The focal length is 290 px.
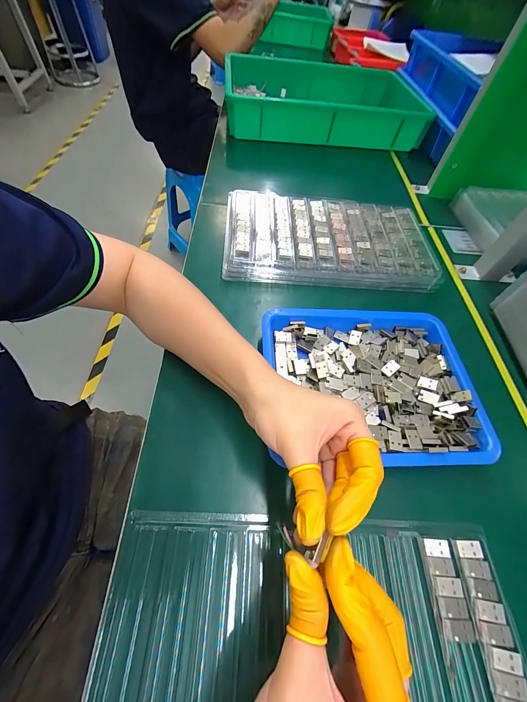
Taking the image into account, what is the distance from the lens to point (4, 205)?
19.6 cm

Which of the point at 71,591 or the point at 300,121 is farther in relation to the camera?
the point at 300,121

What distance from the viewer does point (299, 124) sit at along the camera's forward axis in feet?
1.947

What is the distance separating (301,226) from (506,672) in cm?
46.7

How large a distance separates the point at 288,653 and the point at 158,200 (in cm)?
204.9

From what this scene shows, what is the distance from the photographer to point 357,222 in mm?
432

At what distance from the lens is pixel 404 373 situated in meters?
0.306

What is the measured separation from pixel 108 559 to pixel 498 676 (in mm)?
423

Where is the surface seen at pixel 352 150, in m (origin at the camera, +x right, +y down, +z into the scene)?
(0.202, -0.455, 0.652)

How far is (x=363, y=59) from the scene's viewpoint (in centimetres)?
86.7

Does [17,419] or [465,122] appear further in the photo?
[465,122]

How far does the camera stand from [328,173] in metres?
0.621

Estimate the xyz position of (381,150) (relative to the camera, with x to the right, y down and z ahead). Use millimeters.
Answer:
(266, -451, 646)

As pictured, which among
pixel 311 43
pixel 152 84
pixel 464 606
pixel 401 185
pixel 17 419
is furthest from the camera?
pixel 311 43

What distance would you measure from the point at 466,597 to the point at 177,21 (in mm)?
1177

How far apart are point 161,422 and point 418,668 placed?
0.863ft

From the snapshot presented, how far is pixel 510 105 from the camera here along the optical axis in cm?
45.3

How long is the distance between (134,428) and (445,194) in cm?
69.4

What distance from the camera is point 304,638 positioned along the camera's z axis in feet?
0.454

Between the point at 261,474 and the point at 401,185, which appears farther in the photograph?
the point at 401,185

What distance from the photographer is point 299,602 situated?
0.146m

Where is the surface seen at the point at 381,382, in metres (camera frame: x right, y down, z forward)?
(0.124, 0.033, 0.300)

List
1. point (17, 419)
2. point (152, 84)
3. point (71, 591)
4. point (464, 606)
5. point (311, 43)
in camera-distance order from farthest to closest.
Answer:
point (311, 43), point (152, 84), point (71, 591), point (17, 419), point (464, 606)
